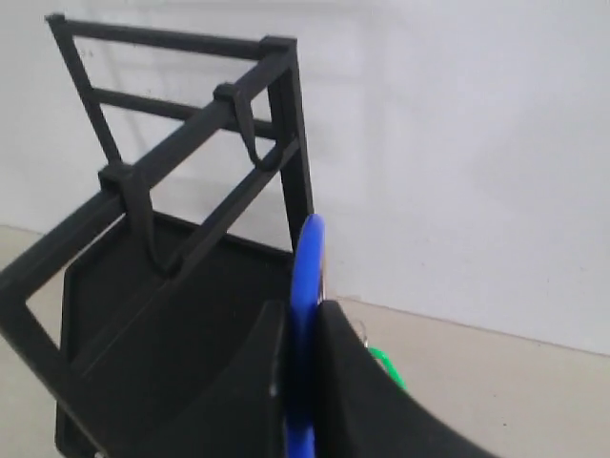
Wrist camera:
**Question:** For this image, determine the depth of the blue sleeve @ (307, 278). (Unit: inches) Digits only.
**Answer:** 4.6

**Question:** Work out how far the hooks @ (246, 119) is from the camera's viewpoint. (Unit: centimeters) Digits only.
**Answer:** 26.1

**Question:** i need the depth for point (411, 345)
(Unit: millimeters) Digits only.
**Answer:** 562

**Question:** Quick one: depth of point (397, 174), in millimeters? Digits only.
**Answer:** 467

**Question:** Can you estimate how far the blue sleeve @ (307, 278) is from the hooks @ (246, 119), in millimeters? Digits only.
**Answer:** 163

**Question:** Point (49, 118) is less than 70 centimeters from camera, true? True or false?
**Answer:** true

